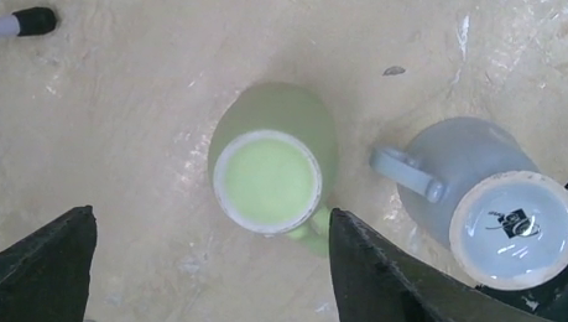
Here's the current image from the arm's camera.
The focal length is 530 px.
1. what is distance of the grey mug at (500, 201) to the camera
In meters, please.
0.290 meters
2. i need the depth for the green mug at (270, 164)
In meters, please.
0.277 meters
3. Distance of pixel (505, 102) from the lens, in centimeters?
36.5 centimeters
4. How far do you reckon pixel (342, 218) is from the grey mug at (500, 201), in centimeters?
18.4 centimeters
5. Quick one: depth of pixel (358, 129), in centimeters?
37.4 centimeters
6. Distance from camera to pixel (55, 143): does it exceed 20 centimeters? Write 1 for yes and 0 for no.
1
